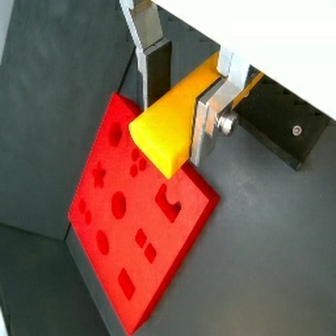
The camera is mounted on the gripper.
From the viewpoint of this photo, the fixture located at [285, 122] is 26.2 centimeters away.
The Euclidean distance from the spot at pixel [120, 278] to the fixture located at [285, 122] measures 31.5 centimeters.
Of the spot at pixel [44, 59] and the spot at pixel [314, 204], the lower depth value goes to the spot at pixel [314, 204].
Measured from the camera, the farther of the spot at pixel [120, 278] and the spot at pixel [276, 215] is the spot at pixel [120, 278].
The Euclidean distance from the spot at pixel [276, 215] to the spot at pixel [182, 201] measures 12.5 centimeters.
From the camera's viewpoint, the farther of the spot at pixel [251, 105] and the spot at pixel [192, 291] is the spot at pixel [192, 291].
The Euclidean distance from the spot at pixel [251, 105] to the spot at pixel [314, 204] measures 12.2 centimeters.
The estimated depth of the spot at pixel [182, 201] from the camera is 29.2 centimeters.
